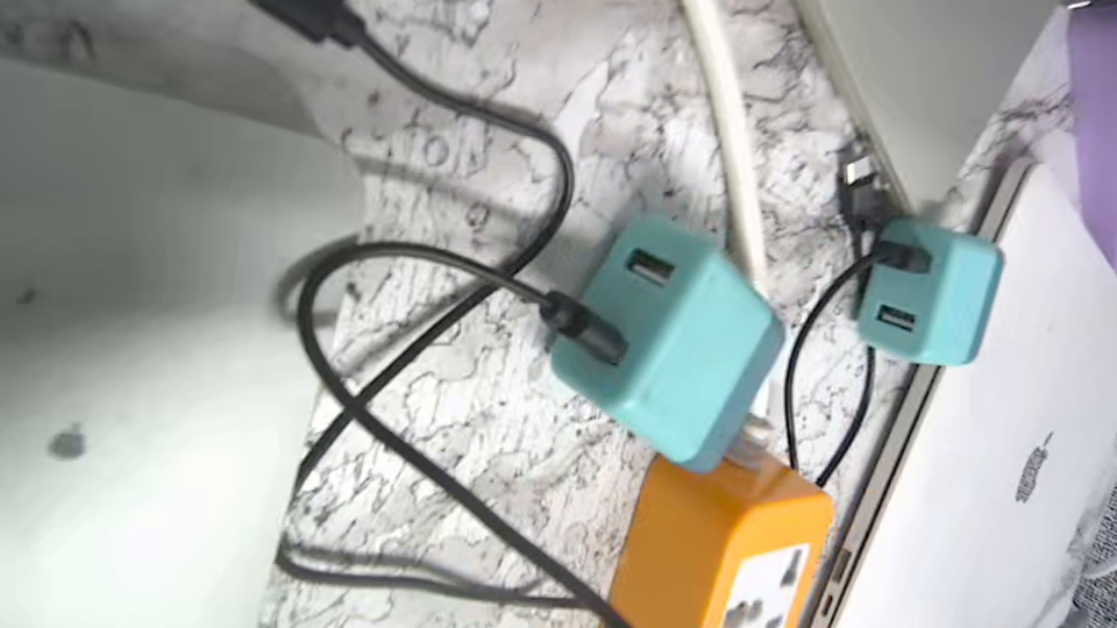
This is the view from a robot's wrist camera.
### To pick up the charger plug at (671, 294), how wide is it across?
Approximately 4.5 cm.

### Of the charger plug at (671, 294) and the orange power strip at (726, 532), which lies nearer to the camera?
The charger plug, I think.

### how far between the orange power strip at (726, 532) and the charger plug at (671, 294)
About 6.6 cm.

